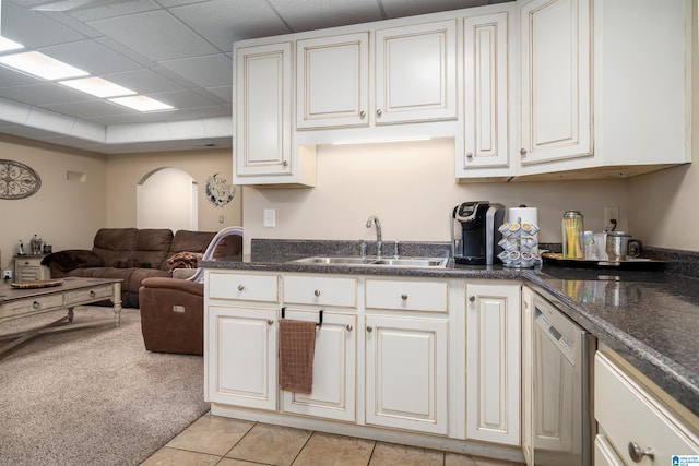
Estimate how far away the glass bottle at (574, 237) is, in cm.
190.3
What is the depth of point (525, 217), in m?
1.924
